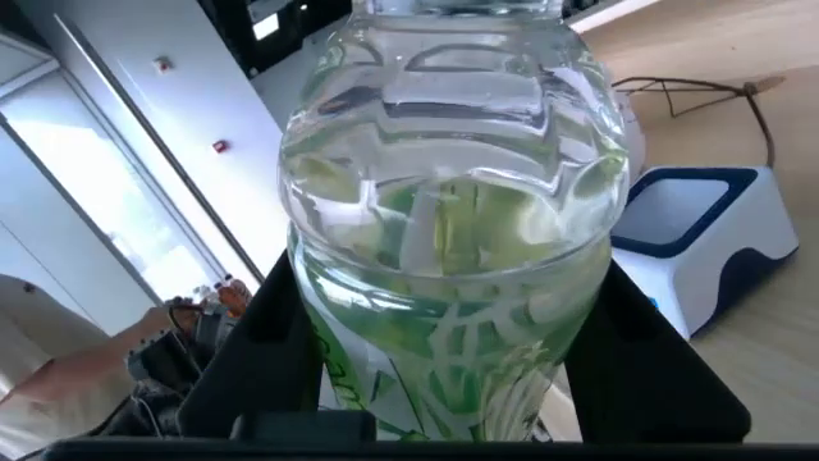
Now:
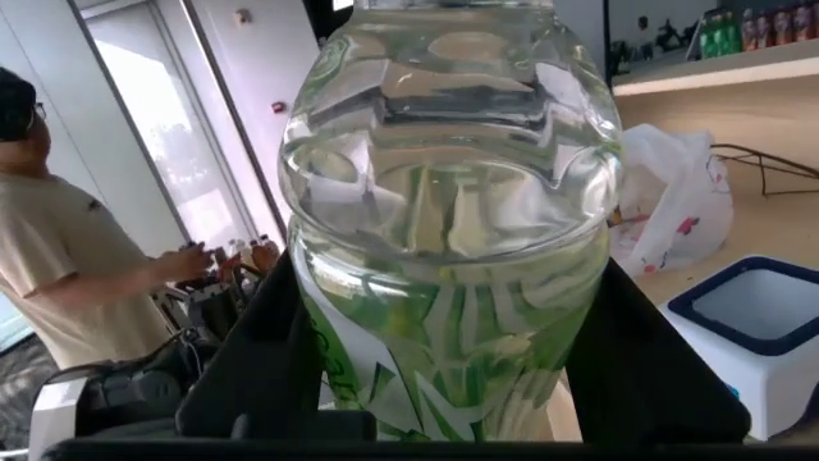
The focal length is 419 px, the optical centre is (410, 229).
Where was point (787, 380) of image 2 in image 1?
[693, 276]
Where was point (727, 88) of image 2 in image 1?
[622, 26]
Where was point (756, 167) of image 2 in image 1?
[661, 92]
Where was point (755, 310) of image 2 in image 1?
[658, 218]
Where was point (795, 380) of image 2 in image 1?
[699, 274]
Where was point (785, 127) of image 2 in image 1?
[680, 49]
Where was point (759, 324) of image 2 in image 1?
[661, 230]
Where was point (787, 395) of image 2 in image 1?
[696, 290]
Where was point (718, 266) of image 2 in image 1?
hidden
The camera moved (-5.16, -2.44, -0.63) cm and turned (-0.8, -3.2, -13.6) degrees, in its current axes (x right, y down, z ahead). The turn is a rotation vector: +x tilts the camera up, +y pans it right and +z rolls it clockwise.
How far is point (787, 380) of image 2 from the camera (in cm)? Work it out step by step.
In image 1: (693, 276)
Lens distortion: small
With the camera's turn undone = (693, 276) rotated by (0.8, 3.2, 13.6) degrees = (708, 342)
Shift in x = 708 - 787 = -79 px
Pixels from centre = 708 - 410 = 298 px
Depth = (focal length * move right - pixels from centre * move ahead) / shift = (419 * (-5.16) - 298 * (-0.63)) / (-79) = (-2162.04 - (-187.74)) / (-79) = -1974.3 / (-79) = 25.0 cm
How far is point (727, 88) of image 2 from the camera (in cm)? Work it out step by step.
In image 1: (622, 26)
Lens distortion: small
With the camera's turn undone = (622, 26) rotated by (0.8, 3.2, 13.6) degrees = (698, 73)
Shift in x = 698 - 727 = -29 px
Pixels from centre = 698 - 410 = 288 px
Depth = (focal length * move right - pixels from centre * move ahead) / shift = (419 * (-5.16) - 288 * (-0.63)) / (-29) = (-2162.04 - (-181.44)) / (-29) = -1980.6 / (-29) = 68.3 cm
